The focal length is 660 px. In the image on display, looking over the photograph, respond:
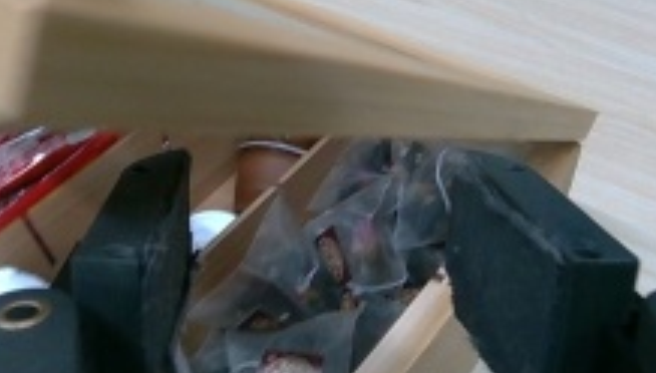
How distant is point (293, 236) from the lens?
0.244 meters

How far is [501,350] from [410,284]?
167 millimetres

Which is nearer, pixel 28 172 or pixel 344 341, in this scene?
pixel 344 341

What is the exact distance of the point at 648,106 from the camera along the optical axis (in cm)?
36.4

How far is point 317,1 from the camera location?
1.501ft

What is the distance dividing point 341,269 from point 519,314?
0.150m

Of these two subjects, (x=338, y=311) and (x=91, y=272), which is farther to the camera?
(x=338, y=311)

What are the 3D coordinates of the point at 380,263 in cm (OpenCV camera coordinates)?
(1.8, 2.7, 24.1)

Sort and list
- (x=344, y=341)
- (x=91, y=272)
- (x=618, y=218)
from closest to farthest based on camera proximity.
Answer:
(x=91, y=272) → (x=344, y=341) → (x=618, y=218)

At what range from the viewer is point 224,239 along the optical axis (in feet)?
0.752

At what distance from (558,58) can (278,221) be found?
234mm

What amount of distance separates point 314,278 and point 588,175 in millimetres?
169

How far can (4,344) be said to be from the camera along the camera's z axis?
0.196 feet

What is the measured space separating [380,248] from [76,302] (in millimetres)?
180

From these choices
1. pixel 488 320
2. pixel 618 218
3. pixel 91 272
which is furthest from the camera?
pixel 618 218

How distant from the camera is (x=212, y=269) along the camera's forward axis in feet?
0.750

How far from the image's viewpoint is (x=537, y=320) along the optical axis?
77 mm

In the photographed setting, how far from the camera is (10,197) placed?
0.248 meters

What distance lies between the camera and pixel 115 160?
0.265m

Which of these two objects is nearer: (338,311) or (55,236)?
(338,311)

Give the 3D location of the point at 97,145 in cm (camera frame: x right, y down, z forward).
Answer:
(-9.5, -1.7, 26.1)

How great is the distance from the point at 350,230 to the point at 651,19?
0.288 metres

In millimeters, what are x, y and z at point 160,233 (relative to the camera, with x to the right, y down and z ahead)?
(-19, 5, 74)
